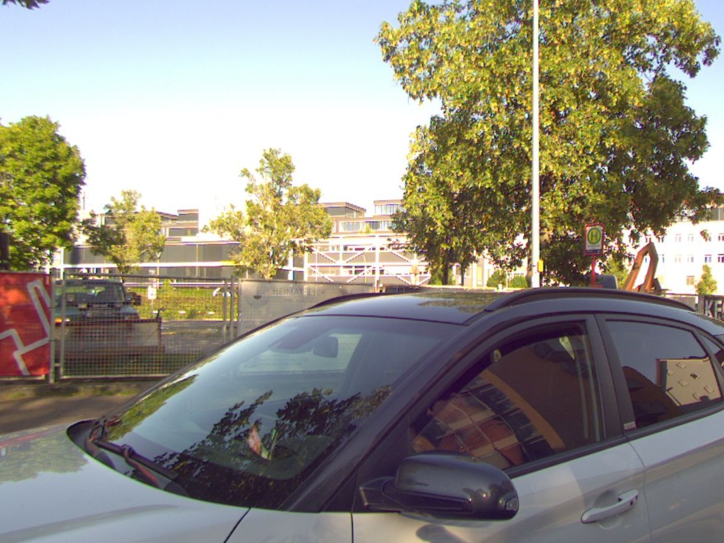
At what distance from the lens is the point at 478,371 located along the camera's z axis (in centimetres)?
377

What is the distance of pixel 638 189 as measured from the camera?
17772 mm

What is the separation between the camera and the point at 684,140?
48.3ft

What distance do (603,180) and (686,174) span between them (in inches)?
119

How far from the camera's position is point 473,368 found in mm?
3617

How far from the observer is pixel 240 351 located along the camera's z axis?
2.51m

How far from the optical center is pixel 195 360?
9.09 ft

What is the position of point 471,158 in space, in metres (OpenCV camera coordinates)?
(2.66, -2.63, 16.46)

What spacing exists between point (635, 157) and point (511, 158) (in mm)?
3123

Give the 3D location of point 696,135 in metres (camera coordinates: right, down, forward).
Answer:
(7.58, -2.95, 15.23)

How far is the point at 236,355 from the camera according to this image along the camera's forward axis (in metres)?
2.51

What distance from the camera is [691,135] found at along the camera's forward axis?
15.2m

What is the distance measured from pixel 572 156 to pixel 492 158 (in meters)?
1.87

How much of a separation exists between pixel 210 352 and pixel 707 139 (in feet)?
50.0

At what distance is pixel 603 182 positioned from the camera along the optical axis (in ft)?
50.0

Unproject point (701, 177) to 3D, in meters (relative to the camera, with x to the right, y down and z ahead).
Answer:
(8.40, -2.23, 16.61)
